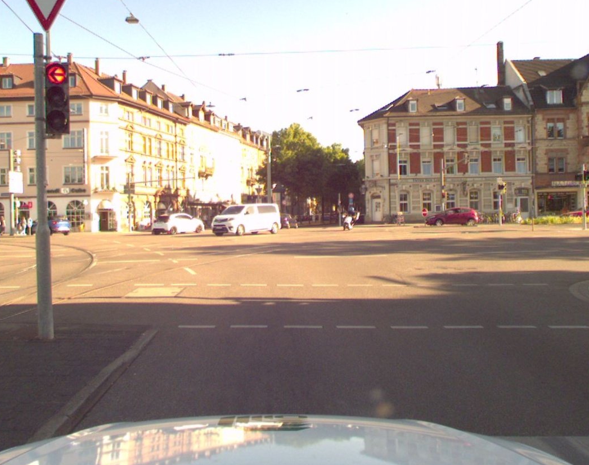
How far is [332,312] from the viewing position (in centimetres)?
810

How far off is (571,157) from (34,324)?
62.0 metres

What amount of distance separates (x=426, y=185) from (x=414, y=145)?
171 inches

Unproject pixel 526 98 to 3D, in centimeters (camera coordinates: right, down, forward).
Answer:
(2453, -1422, 5981)

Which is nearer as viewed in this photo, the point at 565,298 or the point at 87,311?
the point at 87,311

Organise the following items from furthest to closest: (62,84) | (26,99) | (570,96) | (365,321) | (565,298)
(570,96) → (26,99) → (565,298) → (365,321) → (62,84)

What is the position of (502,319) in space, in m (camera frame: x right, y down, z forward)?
(2.79, 1.15, 7.73)

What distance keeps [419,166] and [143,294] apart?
5201 centimetres

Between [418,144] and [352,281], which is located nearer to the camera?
[352,281]

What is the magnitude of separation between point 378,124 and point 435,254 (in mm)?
43108

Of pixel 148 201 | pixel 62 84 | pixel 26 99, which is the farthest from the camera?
pixel 148 201

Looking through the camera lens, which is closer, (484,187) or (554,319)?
(554,319)

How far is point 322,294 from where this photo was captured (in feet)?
31.8

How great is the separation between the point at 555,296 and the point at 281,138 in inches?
2390

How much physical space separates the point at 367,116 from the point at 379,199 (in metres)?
9.21

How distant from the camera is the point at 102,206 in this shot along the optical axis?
185ft

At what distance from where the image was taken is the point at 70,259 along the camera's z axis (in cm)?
1693

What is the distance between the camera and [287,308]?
823cm

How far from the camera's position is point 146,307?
8.11 metres

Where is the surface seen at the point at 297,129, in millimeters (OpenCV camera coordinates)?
(80, -13143, 70022)

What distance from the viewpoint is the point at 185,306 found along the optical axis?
27.3 ft

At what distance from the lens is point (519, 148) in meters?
58.7

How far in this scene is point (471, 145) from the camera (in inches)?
2295
